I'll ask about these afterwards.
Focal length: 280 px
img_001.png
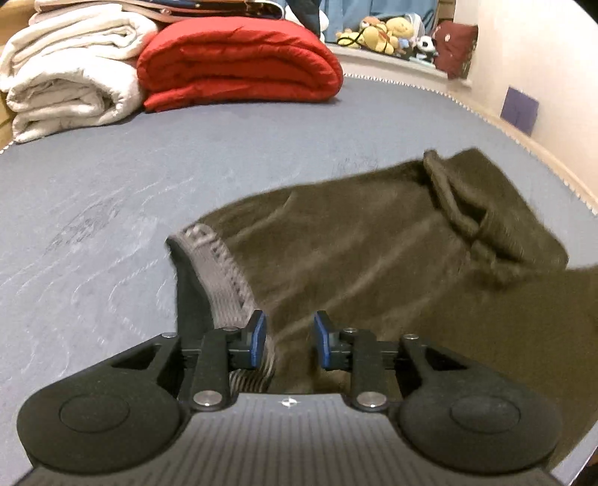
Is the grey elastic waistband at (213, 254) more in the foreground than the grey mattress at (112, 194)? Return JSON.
{"result": true}

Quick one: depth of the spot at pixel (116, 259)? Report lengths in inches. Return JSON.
{"result_in": 10.8}

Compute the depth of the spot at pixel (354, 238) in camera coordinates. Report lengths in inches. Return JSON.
{"result_in": 12.3}

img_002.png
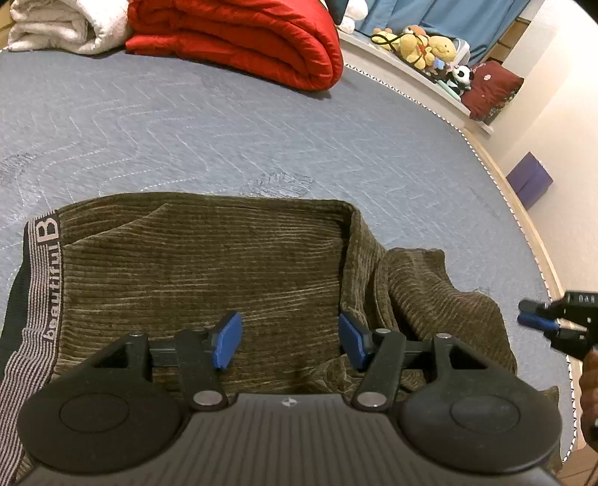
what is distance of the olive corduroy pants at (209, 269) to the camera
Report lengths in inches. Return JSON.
{"result_in": 10.7}

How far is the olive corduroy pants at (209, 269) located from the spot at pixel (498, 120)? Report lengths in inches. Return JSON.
{"result_in": 62.3}

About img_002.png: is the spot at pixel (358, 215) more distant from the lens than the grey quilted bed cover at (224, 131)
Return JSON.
{"result": false}

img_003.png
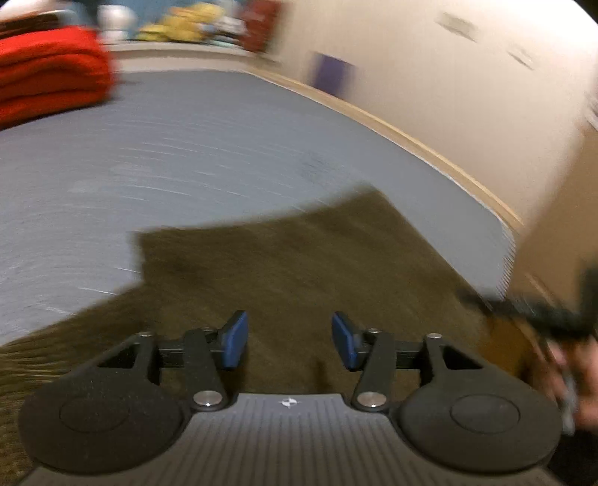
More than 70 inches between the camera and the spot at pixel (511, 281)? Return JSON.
{"result": false}

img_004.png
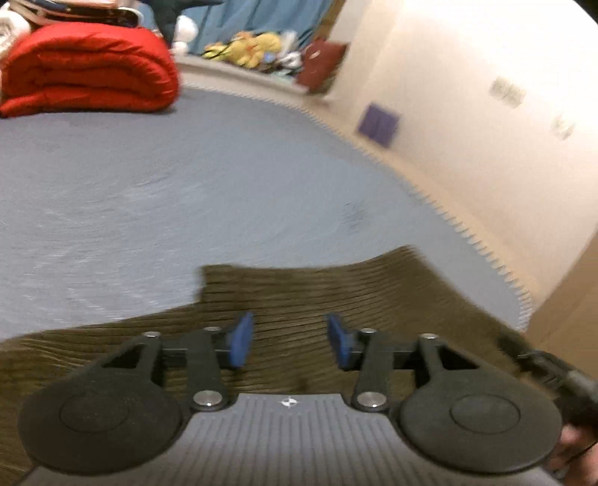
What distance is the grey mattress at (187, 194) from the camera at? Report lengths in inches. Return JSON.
{"result_in": 13.3}

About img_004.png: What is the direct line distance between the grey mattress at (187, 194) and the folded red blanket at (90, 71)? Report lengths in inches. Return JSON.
{"result_in": 20.9}

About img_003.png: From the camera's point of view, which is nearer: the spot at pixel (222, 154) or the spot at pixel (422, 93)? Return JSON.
{"result": "spot at pixel (222, 154)"}

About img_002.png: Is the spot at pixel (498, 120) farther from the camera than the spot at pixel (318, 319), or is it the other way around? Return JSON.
{"result": "spot at pixel (498, 120)"}

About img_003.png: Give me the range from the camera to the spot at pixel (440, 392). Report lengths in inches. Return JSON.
{"result_in": 2.4}

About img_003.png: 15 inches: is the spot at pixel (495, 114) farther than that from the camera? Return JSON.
{"result": true}

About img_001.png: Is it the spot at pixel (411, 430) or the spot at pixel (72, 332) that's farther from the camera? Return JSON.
{"result": "spot at pixel (72, 332)"}

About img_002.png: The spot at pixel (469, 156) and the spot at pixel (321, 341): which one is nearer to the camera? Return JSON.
{"result": "spot at pixel (321, 341)"}

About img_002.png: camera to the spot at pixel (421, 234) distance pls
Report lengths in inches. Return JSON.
{"result_in": 17.9}

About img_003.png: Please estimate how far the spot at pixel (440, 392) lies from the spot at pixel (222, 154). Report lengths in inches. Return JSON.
{"result_in": 16.9}

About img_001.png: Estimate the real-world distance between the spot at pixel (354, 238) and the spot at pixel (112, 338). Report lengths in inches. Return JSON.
{"result_in": 10.8}

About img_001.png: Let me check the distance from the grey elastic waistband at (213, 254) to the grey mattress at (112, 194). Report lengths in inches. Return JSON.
{"result_in": 9.7}

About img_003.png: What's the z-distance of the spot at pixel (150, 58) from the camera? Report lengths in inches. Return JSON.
{"result_in": 35.9}

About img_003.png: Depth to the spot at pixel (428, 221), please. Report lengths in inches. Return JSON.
{"result_in": 16.6}

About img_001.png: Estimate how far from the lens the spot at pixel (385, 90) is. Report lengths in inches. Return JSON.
{"result_in": 39.1}

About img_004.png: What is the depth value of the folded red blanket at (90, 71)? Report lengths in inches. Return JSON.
{"result_in": 17.4}

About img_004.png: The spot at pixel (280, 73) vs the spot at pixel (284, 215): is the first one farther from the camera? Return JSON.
{"result": true}

